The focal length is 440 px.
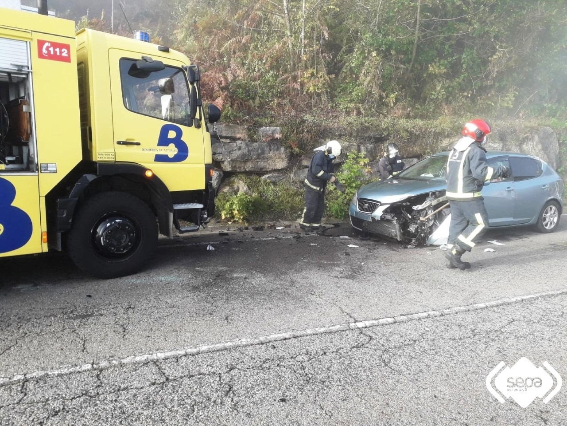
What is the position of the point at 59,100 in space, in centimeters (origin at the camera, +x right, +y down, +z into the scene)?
(-238, -119, 466)

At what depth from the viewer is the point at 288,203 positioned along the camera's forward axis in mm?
9867

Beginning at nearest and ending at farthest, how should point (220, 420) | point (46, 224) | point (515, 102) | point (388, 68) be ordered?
1. point (220, 420)
2. point (46, 224)
3. point (388, 68)
4. point (515, 102)

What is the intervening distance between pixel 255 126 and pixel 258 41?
417 centimetres

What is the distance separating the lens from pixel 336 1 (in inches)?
522

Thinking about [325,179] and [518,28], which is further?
[518,28]

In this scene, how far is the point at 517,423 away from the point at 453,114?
1339cm

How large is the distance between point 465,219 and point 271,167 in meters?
5.12

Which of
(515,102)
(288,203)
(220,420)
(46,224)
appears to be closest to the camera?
(220,420)

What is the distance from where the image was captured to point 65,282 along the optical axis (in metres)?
5.09

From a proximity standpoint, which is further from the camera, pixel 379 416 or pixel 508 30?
pixel 508 30

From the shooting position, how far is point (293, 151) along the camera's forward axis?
10422 millimetres

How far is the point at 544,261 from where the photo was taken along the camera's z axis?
6.56m

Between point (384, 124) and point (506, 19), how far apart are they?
7241 mm

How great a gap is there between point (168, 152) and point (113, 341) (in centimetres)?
266

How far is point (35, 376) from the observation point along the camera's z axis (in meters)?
3.03

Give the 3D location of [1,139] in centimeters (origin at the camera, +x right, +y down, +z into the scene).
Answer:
(-297, -77, 462)

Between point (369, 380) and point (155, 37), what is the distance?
14008 millimetres

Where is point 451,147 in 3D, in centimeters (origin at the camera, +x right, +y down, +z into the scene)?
(473, -185, 1238)

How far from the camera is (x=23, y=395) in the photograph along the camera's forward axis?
110 inches

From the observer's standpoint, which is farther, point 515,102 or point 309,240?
point 515,102

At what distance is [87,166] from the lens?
5.17m

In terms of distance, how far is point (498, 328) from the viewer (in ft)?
13.3
